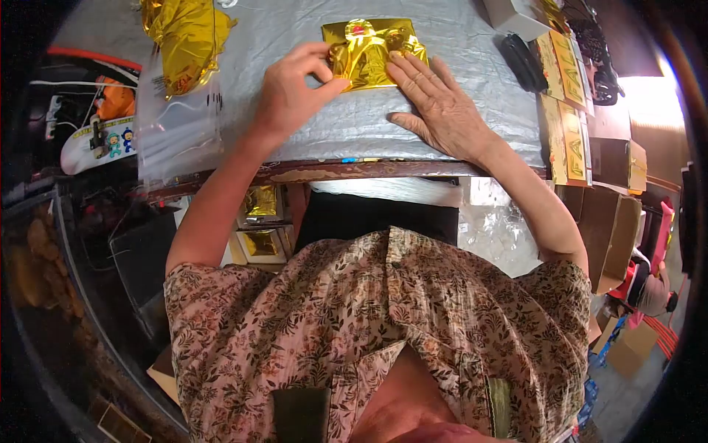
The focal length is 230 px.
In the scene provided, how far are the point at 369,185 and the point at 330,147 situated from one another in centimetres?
18.7

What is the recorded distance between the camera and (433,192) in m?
0.46

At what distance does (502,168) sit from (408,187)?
0.812ft

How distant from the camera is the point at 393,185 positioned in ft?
1.55

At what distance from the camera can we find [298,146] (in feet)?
0.95

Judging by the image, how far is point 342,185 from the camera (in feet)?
1.52

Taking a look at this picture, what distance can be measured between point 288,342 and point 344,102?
295mm

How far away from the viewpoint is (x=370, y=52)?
258 millimetres

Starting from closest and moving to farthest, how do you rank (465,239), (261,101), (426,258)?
1. (261,101)
2. (426,258)
3. (465,239)

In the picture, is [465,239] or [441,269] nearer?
[441,269]

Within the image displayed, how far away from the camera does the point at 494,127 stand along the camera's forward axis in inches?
10.85

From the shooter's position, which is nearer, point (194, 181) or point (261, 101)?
point (261, 101)

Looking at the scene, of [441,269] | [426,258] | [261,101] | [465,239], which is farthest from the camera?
[465,239]

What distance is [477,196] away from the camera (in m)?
0.85

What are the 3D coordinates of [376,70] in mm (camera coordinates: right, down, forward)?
(38, -213, 270)

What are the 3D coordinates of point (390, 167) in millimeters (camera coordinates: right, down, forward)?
(53, -70, 289)

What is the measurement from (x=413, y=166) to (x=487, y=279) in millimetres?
194

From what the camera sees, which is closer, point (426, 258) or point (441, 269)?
point (441, 269)

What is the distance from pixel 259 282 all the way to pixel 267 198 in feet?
1.82

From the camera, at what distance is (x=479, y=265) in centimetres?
31.0

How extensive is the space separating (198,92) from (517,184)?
19.57 inches

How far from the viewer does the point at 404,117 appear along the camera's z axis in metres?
0.27

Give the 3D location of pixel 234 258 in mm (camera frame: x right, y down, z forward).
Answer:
(-477, 158, 857)
